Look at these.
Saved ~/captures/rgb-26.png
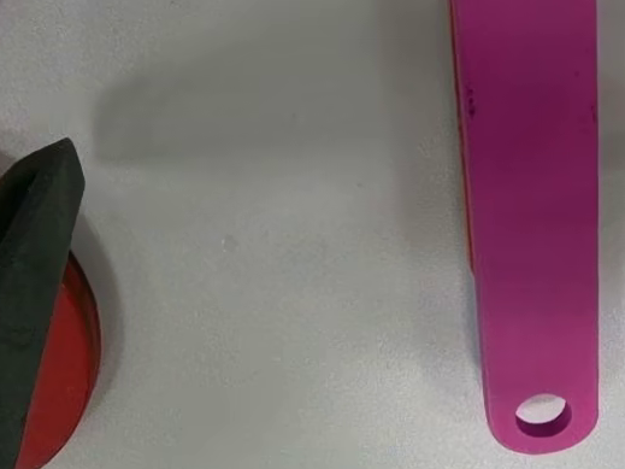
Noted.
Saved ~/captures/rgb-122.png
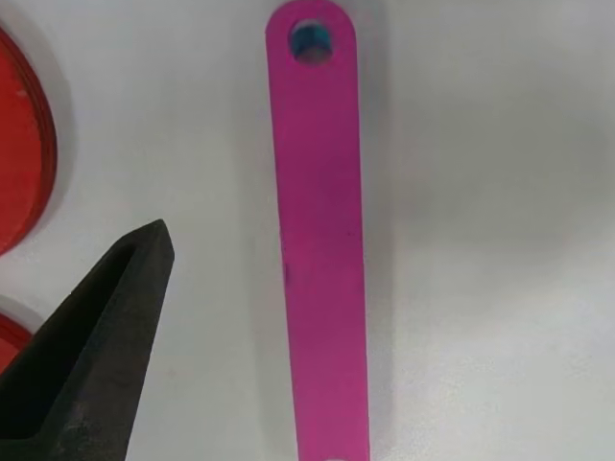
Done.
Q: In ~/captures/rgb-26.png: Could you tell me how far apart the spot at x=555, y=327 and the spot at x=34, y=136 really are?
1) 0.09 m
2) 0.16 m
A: 1)
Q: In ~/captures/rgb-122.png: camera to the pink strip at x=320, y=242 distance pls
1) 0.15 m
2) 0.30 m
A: 1)
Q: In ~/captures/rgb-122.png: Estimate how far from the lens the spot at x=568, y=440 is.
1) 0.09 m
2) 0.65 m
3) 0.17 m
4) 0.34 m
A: 3)
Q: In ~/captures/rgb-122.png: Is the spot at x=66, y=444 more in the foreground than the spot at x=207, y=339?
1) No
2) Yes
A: 2)
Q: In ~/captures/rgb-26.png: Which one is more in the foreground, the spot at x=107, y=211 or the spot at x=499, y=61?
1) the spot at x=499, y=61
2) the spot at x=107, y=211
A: 1)
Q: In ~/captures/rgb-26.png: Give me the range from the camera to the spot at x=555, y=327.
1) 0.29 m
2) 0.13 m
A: 2)
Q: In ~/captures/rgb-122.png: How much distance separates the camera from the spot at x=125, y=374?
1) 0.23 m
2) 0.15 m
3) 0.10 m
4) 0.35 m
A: 3)
